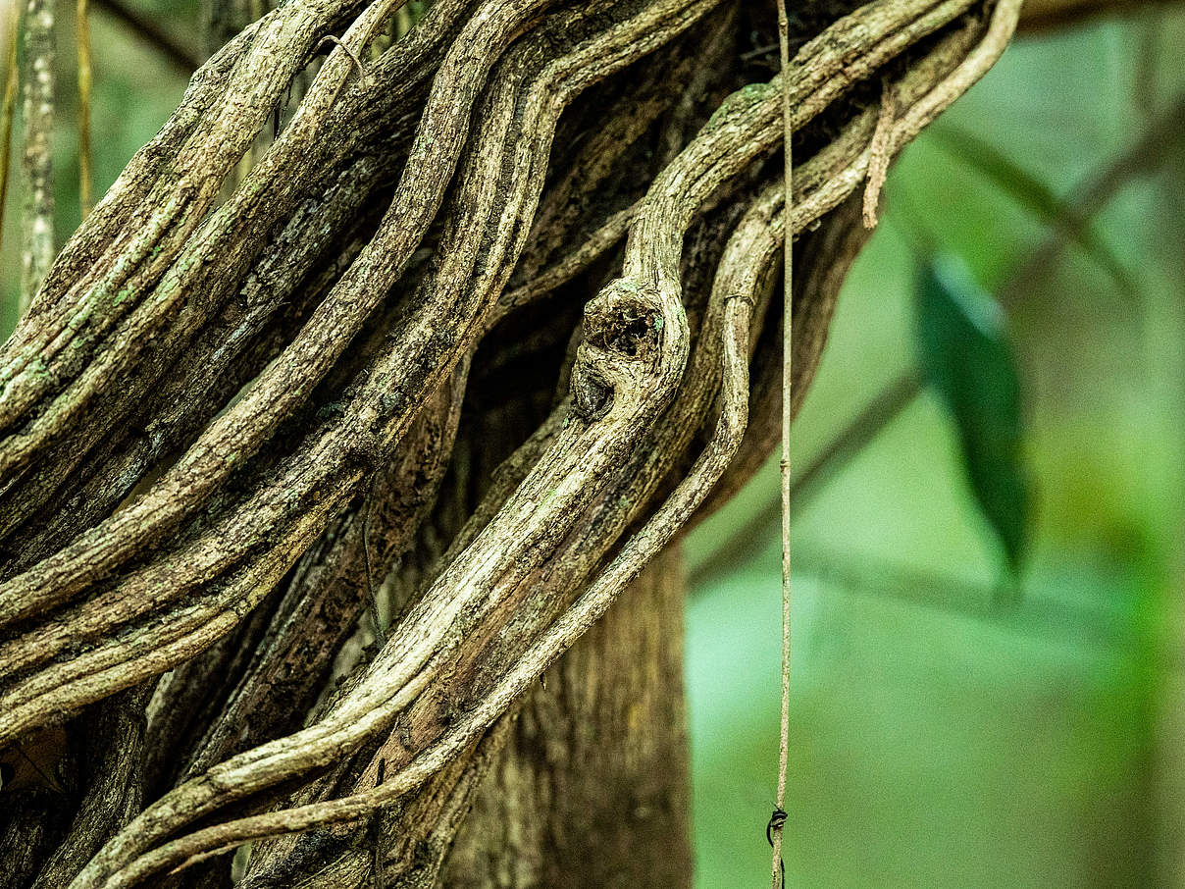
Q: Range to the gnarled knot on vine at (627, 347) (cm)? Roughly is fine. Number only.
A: 66
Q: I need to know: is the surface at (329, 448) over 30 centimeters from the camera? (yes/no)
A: Yes
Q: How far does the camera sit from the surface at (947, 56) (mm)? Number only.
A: 772
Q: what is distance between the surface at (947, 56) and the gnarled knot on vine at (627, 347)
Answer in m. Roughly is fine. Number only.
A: 0.24
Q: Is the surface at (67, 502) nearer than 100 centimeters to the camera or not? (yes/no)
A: Yes
